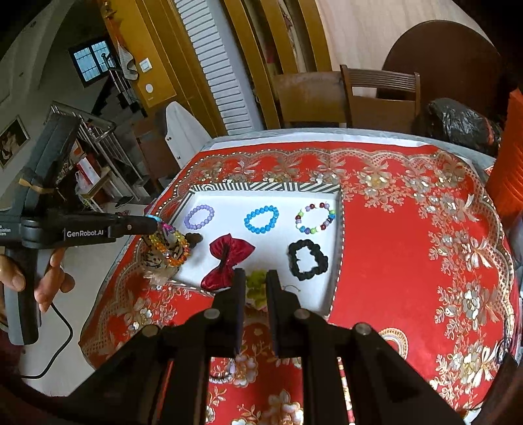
> If the arms must not cross, with one working from the image's left and the other from its right, which object goes to the right arm, the red bow or the black scrunchie?
The black scrunchie
> If every pixel's x is replaced by the image width minus x, which side of the red bow does the black scrunchie land on, right or left?
Left
